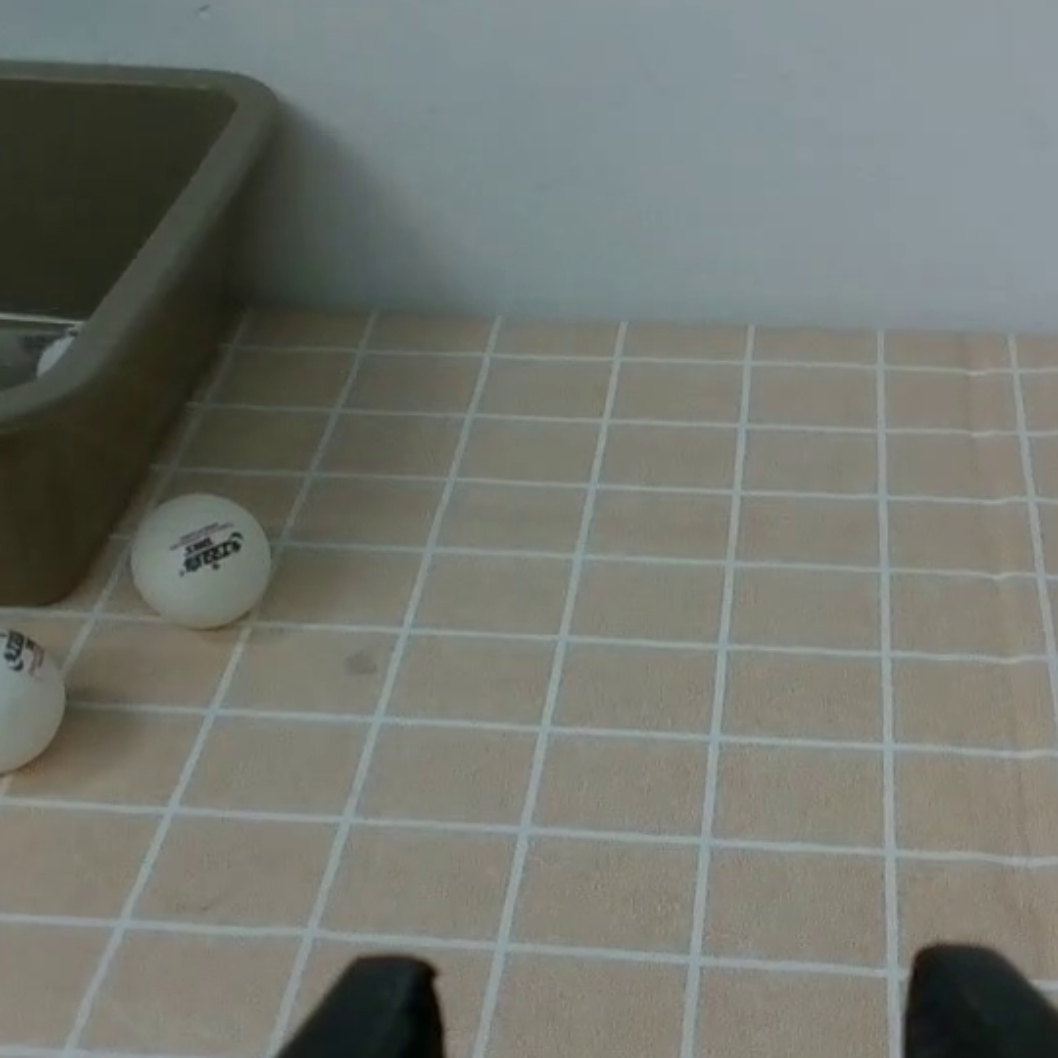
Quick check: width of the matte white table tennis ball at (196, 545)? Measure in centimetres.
4.0 cm.
